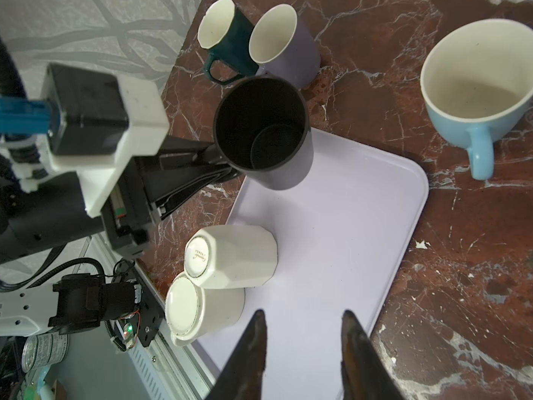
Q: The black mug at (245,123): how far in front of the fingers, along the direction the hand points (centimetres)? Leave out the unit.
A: 18.3
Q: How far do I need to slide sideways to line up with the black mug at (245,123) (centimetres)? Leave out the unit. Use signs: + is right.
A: -5.7
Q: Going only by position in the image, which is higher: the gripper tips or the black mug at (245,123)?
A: the black mug at (245,123)
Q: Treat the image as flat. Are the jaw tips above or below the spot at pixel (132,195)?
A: below
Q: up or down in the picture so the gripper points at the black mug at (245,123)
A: up
